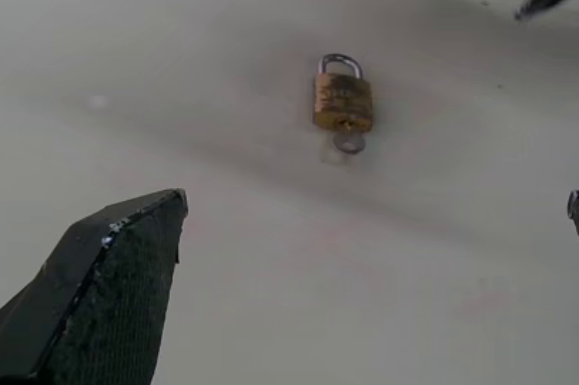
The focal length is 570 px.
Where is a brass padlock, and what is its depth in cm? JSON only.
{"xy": [344, 107], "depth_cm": 21.4}
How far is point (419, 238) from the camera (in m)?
0.19
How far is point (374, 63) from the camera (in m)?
0.24
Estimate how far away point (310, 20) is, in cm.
25.6
